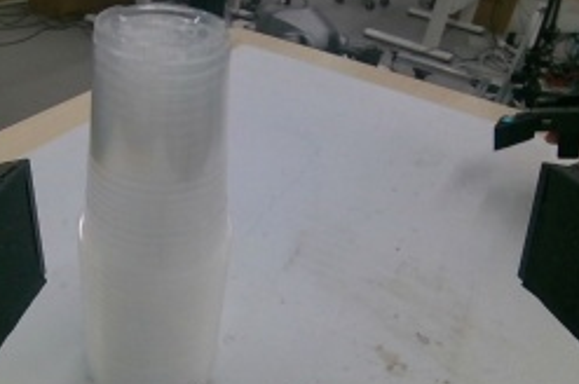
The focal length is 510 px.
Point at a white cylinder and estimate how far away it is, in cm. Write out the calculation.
Pixel: (153, 225)
Edge pixels: (85, 207), (226, 207)
Size in pixels = 226 - 85 = 141 px
Actual size ~ 5.8 cm
Depth = focal length * actual size / size in pixels = 510 * 5.8 / 141 = 21.0 cm
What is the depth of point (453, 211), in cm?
44.0
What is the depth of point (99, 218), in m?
0.21
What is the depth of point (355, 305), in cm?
33.4
